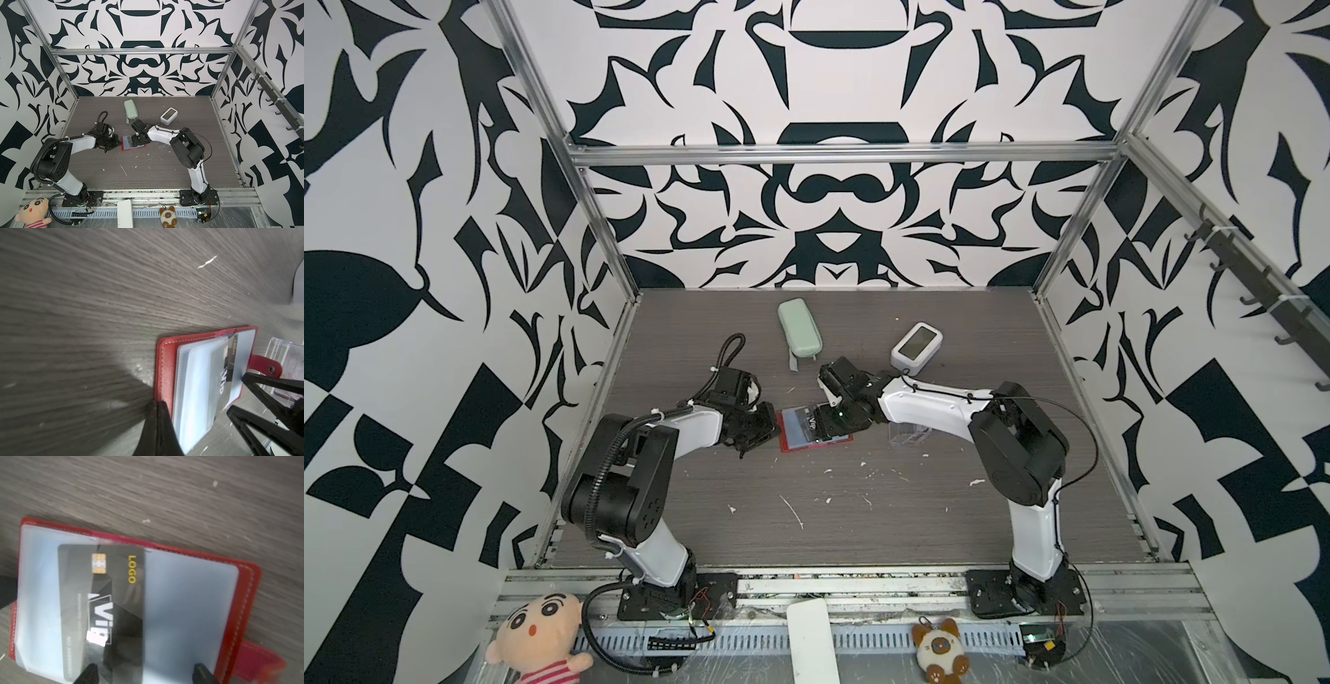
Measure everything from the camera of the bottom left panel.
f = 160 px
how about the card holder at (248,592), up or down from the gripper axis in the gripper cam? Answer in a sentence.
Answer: Move the hand up.
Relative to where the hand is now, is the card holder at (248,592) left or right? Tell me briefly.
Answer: Looks like right.
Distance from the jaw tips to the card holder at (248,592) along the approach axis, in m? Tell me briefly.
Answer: 0.015 m from the fingertips.
